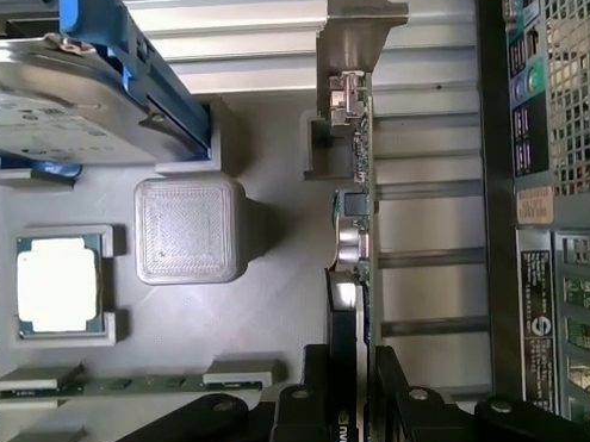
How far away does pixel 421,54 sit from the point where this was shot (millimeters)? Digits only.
270
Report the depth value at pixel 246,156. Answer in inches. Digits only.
10.5
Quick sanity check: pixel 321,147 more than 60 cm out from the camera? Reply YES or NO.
NO
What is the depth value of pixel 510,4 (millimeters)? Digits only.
235
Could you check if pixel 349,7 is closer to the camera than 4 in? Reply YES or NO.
NO
